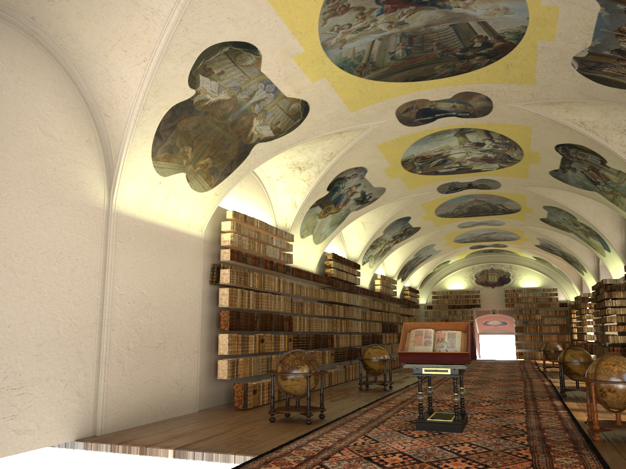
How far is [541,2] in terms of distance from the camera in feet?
29.5

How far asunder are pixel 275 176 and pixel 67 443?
9.53 metres

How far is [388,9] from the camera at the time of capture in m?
9.69

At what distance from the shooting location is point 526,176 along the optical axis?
62.6ft

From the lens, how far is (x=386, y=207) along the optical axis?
22508 millimetres

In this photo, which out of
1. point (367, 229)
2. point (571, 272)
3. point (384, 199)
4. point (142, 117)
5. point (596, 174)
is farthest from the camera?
point (571, 272)

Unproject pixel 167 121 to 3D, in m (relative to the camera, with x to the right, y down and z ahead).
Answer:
(-2.77, -2.37, 10.33)

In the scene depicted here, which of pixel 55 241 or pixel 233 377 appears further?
pixel 233 377

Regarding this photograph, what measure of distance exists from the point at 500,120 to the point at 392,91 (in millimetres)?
3543

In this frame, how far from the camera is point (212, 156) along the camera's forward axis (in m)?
12.0

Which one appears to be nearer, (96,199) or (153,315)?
(96,199)

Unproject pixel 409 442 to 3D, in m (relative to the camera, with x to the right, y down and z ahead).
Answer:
(1.55, 3.18, 8.73)

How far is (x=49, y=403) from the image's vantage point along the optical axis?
863cm

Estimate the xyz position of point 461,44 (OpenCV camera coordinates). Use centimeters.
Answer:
(296, -401, 1084)

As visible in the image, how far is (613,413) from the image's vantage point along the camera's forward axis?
12.0 meters

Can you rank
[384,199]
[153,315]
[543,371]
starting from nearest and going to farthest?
[153,315] < [384,199] < [543,371]

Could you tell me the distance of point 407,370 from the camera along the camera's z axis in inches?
1021

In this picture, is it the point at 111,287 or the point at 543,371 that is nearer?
the point at 111,287

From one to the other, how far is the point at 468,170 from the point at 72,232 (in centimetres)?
1413

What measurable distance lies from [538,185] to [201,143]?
529 inches

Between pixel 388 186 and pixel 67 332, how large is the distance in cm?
1306

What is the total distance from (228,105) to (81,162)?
3.13m

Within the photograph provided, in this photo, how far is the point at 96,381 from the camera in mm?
9600
